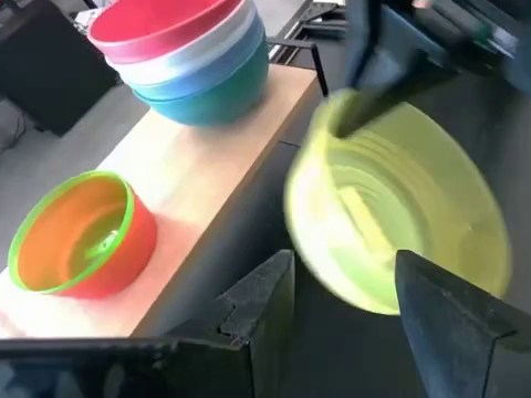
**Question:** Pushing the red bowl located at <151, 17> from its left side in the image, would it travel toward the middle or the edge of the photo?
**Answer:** the middle

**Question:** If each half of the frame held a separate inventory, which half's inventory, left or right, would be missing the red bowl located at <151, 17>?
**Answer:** right

